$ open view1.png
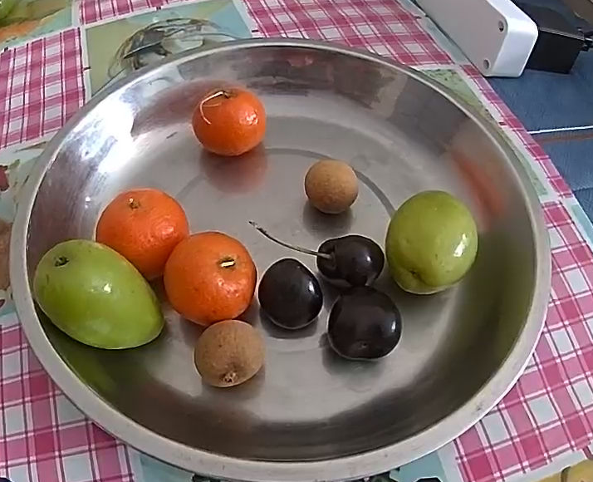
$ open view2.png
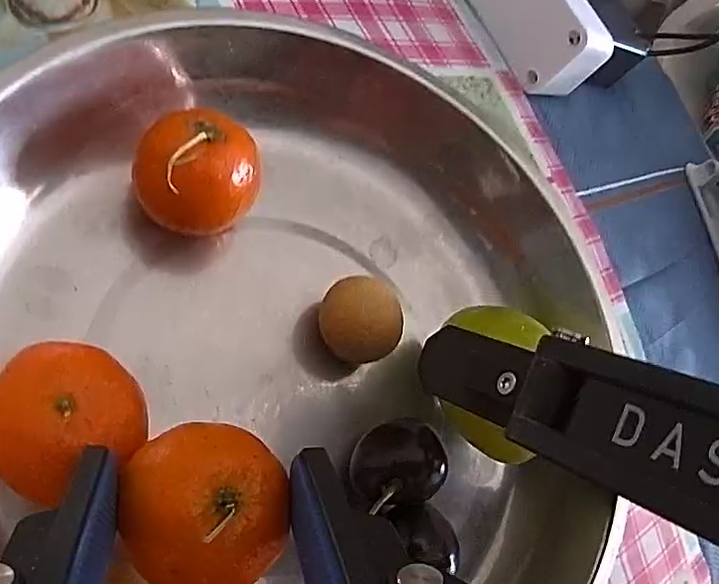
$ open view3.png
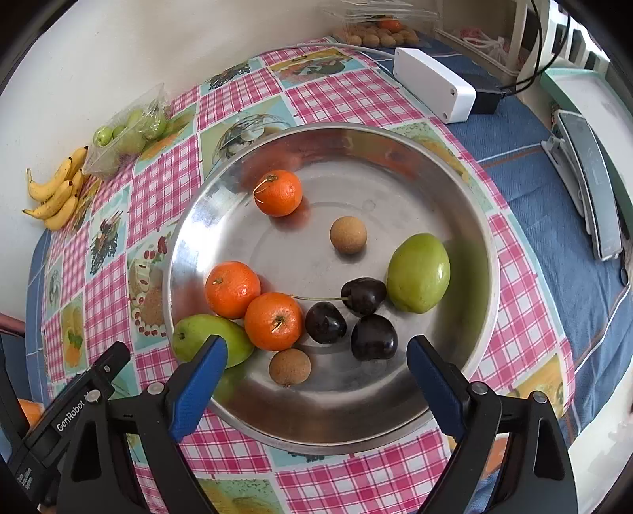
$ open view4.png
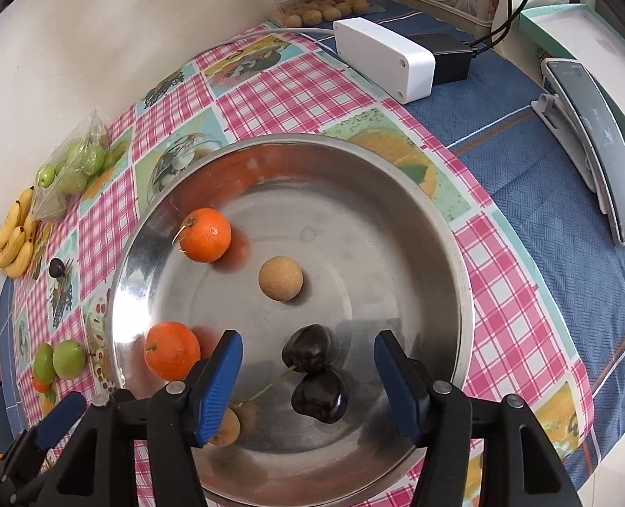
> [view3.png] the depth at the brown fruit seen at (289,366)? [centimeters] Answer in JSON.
{"answer_cm": 14.0}
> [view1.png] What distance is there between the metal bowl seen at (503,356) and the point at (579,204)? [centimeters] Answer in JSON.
{"answer_cm": 14.4}
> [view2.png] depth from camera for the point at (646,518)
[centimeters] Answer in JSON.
{"answer_cm": 23.3}
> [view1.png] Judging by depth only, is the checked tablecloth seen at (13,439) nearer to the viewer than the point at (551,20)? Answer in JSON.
{"answer": true}
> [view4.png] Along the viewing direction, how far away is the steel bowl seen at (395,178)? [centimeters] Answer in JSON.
{"answer_cm": 13.5}
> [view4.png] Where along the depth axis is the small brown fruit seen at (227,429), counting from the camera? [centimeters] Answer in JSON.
{"answer_cm": 12.7}
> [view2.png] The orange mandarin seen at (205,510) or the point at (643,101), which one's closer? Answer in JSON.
{"answer": "orange mandarin seen at (205,510)"}
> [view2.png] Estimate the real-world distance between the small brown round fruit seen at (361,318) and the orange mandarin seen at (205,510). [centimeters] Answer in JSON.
{"answer_cm": 8.5}
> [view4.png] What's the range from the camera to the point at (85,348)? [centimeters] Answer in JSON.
{"answer_cm": 19.8}
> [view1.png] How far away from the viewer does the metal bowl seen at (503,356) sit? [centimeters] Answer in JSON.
{"answer_cm": 17.7}
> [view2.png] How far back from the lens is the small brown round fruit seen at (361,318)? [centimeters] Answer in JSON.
{"answer_cm": 17.7}
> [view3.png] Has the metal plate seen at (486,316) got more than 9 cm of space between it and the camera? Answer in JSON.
{"answer": true}
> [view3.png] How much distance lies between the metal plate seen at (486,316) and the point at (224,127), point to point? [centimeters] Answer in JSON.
{"answer_cm": 32.6}
